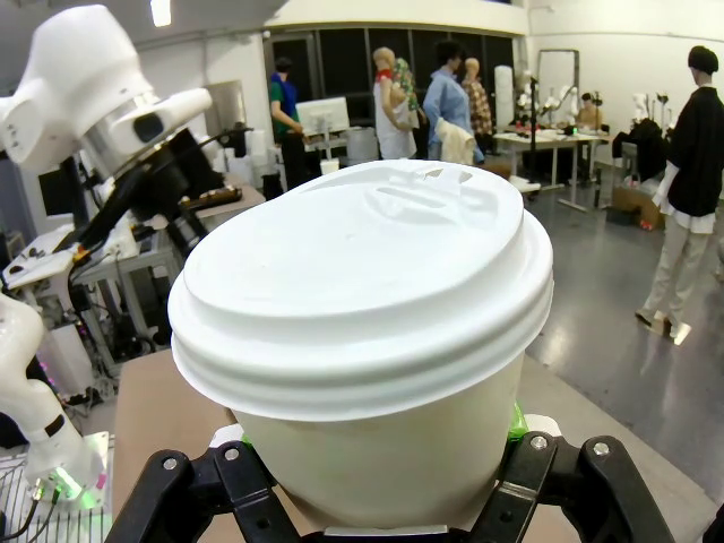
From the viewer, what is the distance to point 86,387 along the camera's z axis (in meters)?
1.91

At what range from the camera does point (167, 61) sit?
4.92 m

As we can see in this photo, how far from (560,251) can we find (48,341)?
12.601ft

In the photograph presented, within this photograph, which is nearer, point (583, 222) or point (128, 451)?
point (128, 451)

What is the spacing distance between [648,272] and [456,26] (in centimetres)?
546.2

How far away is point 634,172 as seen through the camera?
3.65 metres

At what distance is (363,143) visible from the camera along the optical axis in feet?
15.30

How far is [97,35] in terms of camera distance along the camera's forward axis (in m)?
0.27

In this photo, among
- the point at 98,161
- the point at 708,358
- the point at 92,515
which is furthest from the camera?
the point at 708,358

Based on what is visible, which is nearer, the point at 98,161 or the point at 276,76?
the point at 98,161

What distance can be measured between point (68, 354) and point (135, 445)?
1.70 metres

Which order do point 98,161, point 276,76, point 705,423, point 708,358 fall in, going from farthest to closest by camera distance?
point 276,76 → point 708,358 → point 705,423 → point 98,161

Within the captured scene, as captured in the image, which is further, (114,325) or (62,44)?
(114,325)

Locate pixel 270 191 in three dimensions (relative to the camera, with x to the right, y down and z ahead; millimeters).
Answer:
(-1204, -1174, 5291)

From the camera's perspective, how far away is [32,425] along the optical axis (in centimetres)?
57.2

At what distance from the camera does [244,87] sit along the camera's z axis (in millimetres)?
5555

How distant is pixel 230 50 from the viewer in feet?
17.24

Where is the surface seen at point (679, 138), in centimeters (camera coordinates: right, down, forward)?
(166.8, -74.6, 160.9)

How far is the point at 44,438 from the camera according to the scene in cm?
59.2

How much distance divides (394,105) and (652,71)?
4.18 metres

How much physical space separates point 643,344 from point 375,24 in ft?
20.04

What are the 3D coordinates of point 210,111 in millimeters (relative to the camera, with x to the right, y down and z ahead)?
(-2223, -2490, 5453)

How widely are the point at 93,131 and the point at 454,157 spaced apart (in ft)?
8.47
